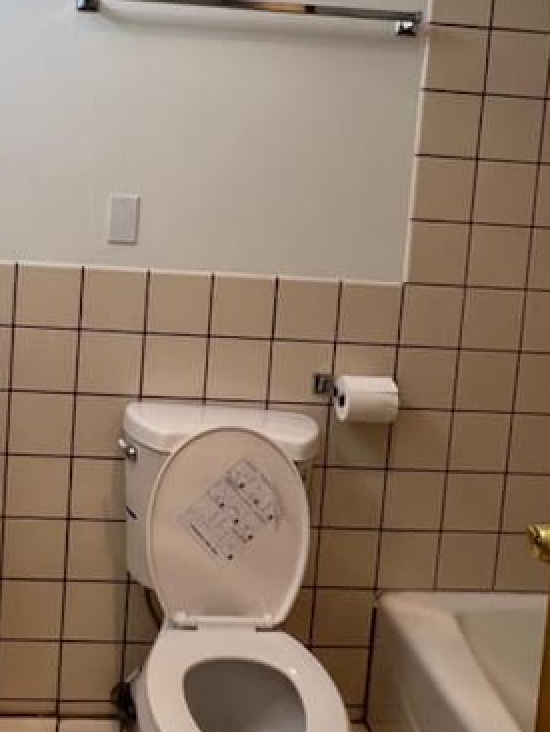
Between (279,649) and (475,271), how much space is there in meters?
0.97

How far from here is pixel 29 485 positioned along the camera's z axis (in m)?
1.69

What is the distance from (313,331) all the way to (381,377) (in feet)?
0.66

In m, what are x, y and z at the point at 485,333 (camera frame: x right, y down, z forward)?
(0.50, -0.10, 1.90)

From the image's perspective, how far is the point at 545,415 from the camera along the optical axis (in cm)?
198

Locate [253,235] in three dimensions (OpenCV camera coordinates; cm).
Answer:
(-6, -32, 169)

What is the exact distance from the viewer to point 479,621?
1993 mm

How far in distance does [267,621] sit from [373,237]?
89cm

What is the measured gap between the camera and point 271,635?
1583 millimetres

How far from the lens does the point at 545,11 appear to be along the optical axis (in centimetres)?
173

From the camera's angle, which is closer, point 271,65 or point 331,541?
point 271,65

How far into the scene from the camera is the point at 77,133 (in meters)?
1.52

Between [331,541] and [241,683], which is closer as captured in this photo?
[241,683]

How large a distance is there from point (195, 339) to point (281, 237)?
32 centimetres

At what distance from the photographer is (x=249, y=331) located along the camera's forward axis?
68.1 inches

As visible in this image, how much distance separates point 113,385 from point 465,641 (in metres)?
1.00

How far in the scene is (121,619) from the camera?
1.83 metres

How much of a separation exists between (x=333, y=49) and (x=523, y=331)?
0.84 metres

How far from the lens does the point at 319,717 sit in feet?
4.53

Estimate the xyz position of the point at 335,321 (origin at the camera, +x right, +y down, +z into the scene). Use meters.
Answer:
(0.13, -0.12, 1.78)

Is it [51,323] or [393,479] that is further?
[393,479]
